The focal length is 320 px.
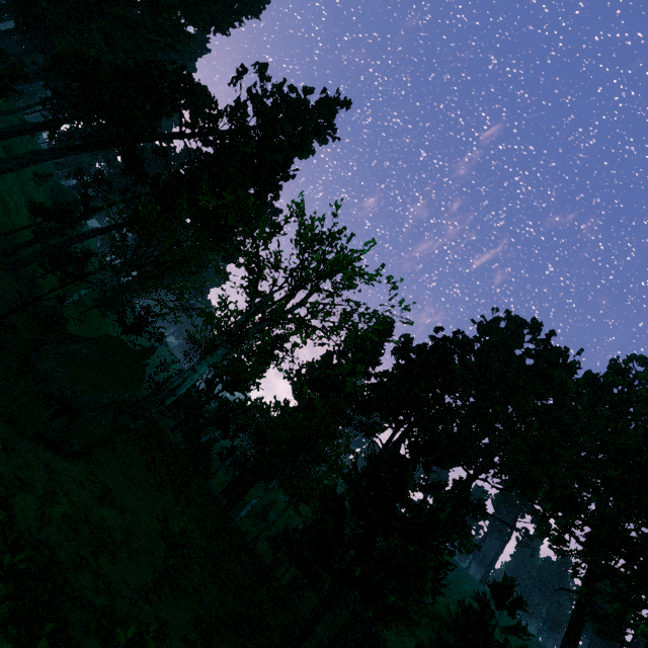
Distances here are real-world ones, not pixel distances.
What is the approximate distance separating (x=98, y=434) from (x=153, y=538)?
5.41 meters

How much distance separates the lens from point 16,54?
61.7 meters

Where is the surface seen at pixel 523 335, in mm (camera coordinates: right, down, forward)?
(35103, 2044, 56875)

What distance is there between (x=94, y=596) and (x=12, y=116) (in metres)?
79.1

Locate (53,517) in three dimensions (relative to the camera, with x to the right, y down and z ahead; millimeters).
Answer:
(-8875, 6354, 10617)

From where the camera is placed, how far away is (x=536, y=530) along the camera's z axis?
44562mm

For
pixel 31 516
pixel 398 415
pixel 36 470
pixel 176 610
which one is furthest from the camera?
pixel 398 415

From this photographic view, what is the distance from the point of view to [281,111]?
128 feet

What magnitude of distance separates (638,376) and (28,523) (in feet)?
228

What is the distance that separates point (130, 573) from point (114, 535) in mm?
1667

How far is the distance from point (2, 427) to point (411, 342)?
149 feet

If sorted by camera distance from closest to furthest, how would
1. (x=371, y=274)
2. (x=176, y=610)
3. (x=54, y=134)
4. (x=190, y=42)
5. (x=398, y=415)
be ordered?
(x=176, y=610) → (x=371, y=274) → (x=398, y=415) → (x=54, y=134) → (x=190, y=42)

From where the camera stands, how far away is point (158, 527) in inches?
618

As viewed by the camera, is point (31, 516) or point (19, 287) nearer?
point (31, 516)

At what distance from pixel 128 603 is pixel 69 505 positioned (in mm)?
3969

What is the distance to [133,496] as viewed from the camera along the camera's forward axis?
1583cm

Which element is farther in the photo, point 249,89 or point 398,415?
point 249,89

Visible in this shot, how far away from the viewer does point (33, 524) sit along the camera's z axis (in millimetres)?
9719

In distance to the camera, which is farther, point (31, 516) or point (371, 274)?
point (371, 274)

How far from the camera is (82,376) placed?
51.4 ft

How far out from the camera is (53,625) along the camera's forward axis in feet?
23.5

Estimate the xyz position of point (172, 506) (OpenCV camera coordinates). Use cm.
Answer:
(-813, 982, 1741)

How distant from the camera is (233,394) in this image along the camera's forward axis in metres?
56.3
